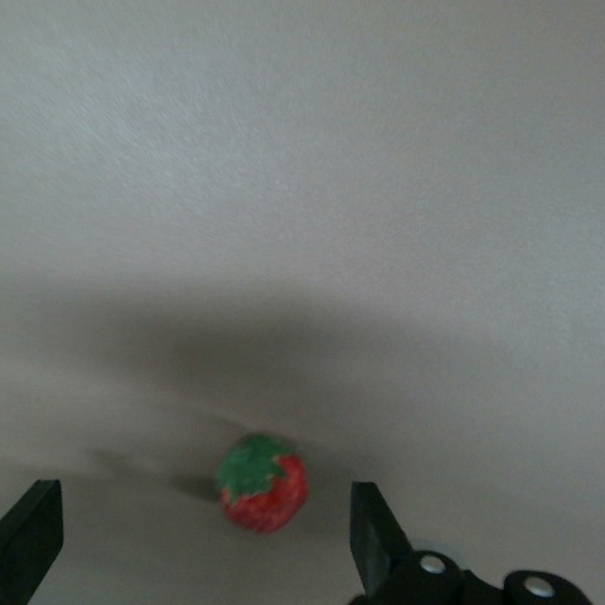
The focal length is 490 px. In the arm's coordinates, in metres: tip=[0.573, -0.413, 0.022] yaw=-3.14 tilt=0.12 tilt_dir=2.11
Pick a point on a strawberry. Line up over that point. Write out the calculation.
Strawberry: pixel (261, 478)
Spot straight below the gripper: (207, 452)
Offset right in the picture ~ 0.019 m
Offset up in the picture ~ -0.002 m
Picture right, in the arm's axes = (cos(yaw), sin(yaw)) = (cos(-3.14), sin(-3.14)) = (-1.000, -0.002)
Picture up, in the arm's axes = (-sin(yaw), cos(yaw)) = (0.002, -1.000)
Move = offset right * picture right + offset up * picture up = 0.019 * (-1.000, -0.002) + (-0.002) * (0.002, -1.000) = (-0.019, 0.002) m
Target = tip + move = (0.573, -0.413) + (-0.019, 0.002) = (0.554, -0.411) m
Length of the move = sqrt((-0.019)**2 + 0.002**2) = 0.019 m
Lined up before moving (within 0.02 m)? 0.019 < 0.02, so yes
